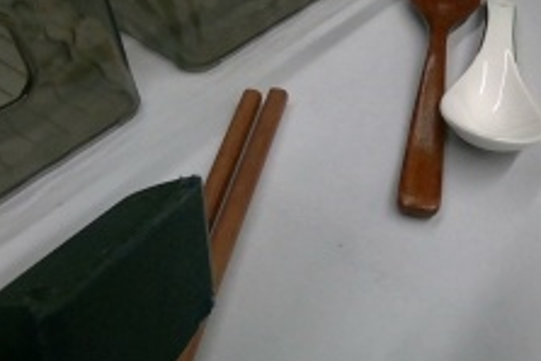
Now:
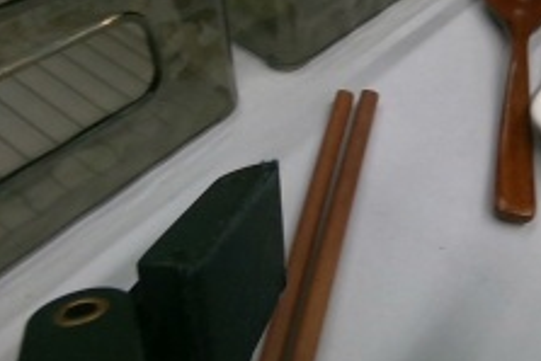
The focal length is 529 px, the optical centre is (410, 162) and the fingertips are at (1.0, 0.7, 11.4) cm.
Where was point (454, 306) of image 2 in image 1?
[347, 305]
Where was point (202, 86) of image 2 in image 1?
[100, 88]
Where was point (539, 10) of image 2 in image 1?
[464, 4]
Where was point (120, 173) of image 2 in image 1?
[3, 179]
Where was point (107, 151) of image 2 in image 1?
out of view
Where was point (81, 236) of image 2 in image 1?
out of view
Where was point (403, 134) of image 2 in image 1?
[312, 131]
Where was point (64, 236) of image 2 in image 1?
out of view
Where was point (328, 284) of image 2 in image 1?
[214, 287]
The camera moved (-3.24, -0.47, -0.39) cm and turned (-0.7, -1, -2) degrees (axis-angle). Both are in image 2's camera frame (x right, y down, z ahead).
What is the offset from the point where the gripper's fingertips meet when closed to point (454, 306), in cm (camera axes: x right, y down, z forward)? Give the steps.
In image 1: (347, 305)
Lens distortion: small
With the camera's turn undone = (347, 305) rotated by (0.7, 1, 2) degrees = (352, 296)
Parallax in x = 352 - 454 = -102 px
Pixels from centre = 352 - 410 = -58 px
Depth = (focal length × move right - pixels from centre × move ahead) / parallax = (529 × (-3.24) - (-58) × (-0.39)) / (-102) = (-1713.96 - 22.62) / (-102) = -1736.58 / (-102) = 17.0 cm
Right of the camera = (x - centre x) × depth / focal length = (454 - 410) × 17.0 / 529 = 1.4 cm
Down from the camera = (y - centre y) × depth / focal length = (306 - 162) × 17.0 / 529 = 4.6 cm
Offset = (right, down, depth) - fingertips = (1.4, 4.6, 17.0) - (1.0, 0.7, 11.4) = (0.4, 3.9, 5.6) cm
Would the fingertips close on that exact spot? no
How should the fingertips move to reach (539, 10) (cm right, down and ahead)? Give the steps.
In image 1: (464, 4)
Lens distortion: small
With the camera's turn undone = (464, 4) rotated by (0.7, 1, 2) degrees = (479, -1)
Parallax in x = 479 - 539 = -60 px
Pixels from centre = 479 - 410 = 69 px
Depth = (focal length × move right - pixels from centre × move ahead) / parallax = (529 × (-3.24) - 69 × (-0.39)) / (-60) = (-1713.96 - (-26.91)) / (-60) = -1687.05 / (-60) = 28.1 cm
Right of the camera = (x - centre x) × depth / focal length = (539 - 410) × 28.1 / 529 = 6.9 cm
Down from the camera = (y - centre y) × depth / focal length = (10 - 162) × 28.1 / 529 = -8.1 cm
Offset = (right, down, depth) - fingertips = (6.9, -8.1, 28.1) - (1.0, 0.7, 11.4) = (5.9, -8.8, 16.7) cm
Would the fingertips close on that exact spot? no
